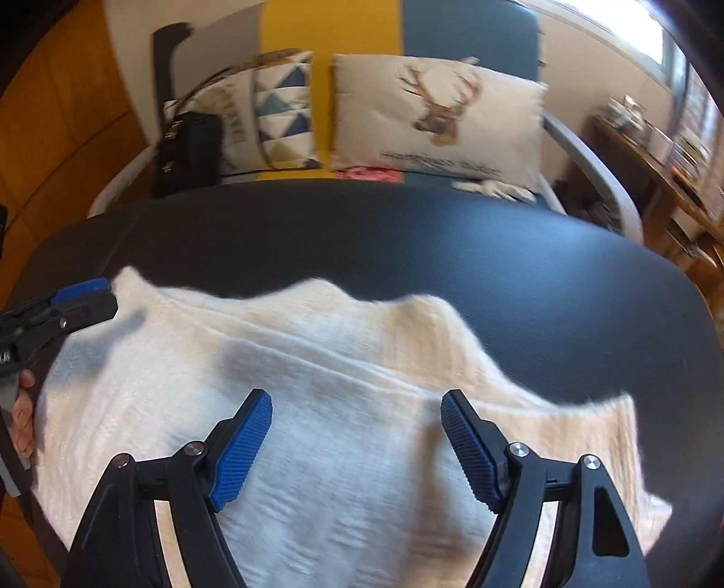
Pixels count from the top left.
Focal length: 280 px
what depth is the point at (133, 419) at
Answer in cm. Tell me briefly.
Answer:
The camera is separated from the point at (133, 419) by 11.2 cm.
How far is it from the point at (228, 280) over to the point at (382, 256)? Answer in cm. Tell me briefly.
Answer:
distance from the point at (228, 280) to the point at (382, 256) is roughly 12.4 cm
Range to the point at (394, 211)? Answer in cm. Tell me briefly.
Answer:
The range from the camera to the point at (394, 211) is 23.6 cm.
